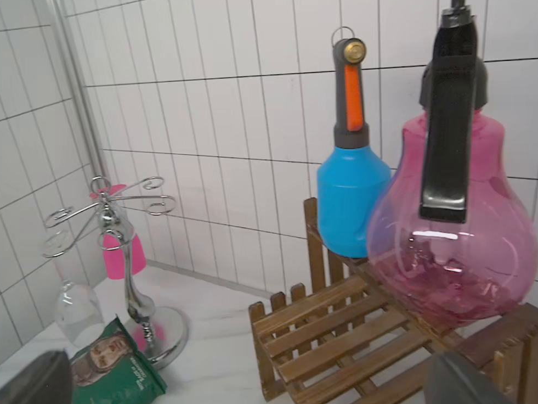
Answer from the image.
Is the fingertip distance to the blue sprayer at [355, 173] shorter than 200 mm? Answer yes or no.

No.

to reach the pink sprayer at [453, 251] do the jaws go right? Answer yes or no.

Yes.

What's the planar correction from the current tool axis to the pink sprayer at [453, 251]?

168 mm to the right, 113 mm down.

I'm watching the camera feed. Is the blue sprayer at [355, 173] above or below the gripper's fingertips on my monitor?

Above.

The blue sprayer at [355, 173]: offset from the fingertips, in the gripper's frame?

118 mm to the right, 116 mm down, 311 mm forward.

